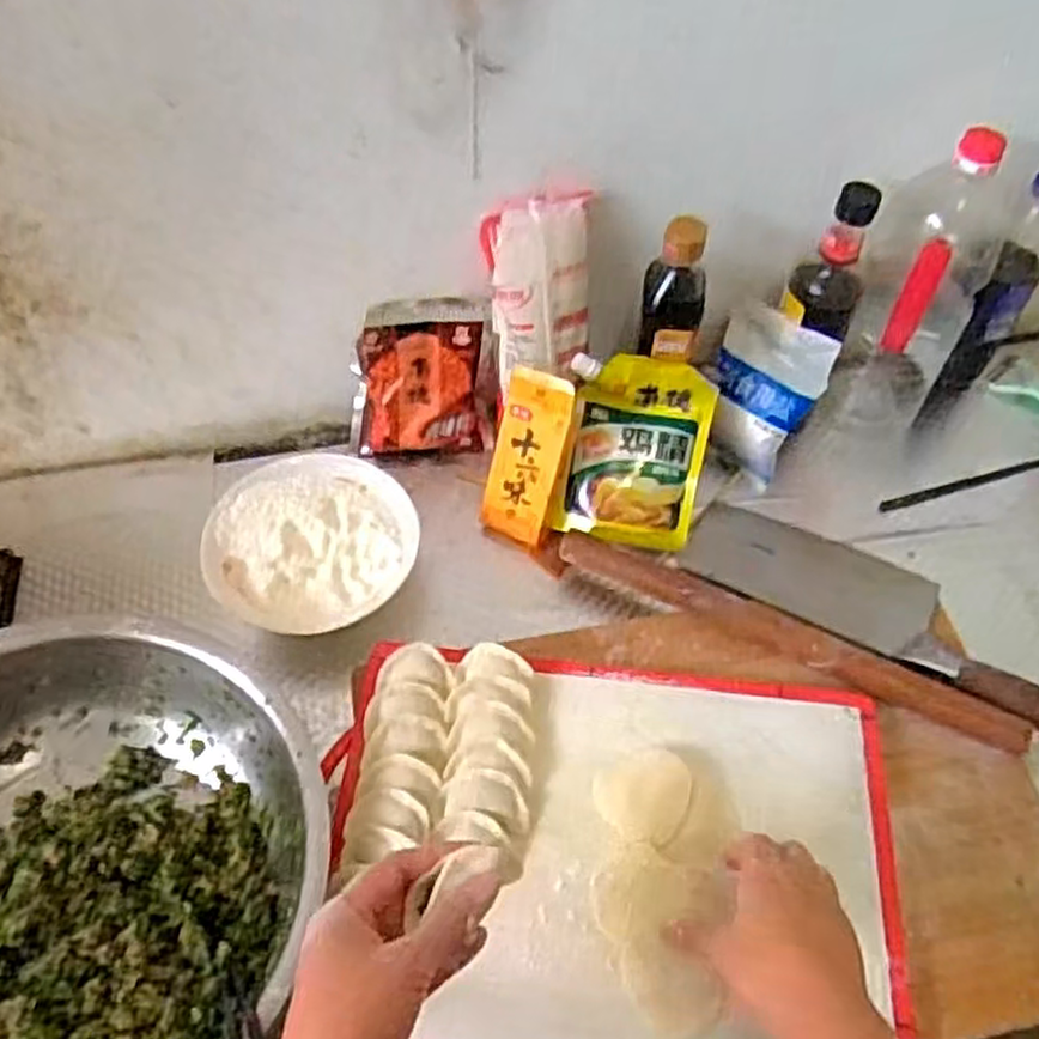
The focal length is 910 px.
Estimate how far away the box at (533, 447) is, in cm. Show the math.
Opposite edges: (547, 372), (508, 539)
Real span: about 14.6 cm
Apparent span = sqrt((547 - 508)^2 + (539 - 372)^2) = 171 px
Distance = focal length * real span / apparent span = 910 * 14.6 / 171 = 77.7 cm
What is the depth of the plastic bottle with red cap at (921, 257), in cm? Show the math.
Opposite edges: (986, 124), (846, 425)
Real span: about 29.4 cm
Apparent span = sqrt((986 - 846)^2 + (425 - 124)^2) = 332 px
Distance = focal length * real span / apparent span = 910 * 29.4 / 332 = 80.6 cm
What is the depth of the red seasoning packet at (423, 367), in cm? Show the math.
Opposite edges: (423, 298), (423, 454)
Real span: about 14.3 cm
Apparent span = 454 - 298 = 156 px
Distance = focal length * real span / apparent span = 910 * 14.3 / 156 = 83.4 cm
